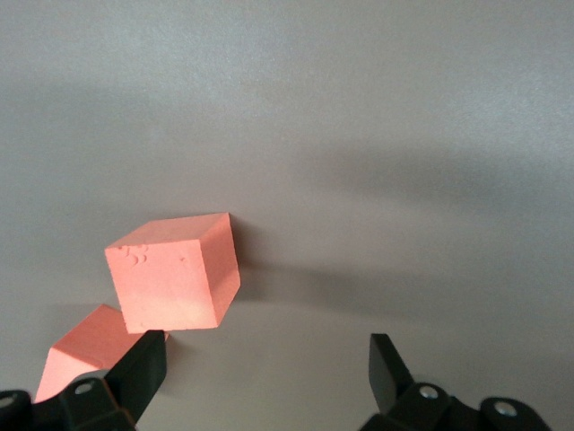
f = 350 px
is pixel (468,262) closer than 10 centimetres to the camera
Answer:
Nope.
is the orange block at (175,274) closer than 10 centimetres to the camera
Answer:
Nope.
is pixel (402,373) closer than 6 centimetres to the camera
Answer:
Nope.
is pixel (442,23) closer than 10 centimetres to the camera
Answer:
Nope.
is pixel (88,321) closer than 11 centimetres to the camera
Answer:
Nope.
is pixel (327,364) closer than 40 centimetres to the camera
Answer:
Yep.
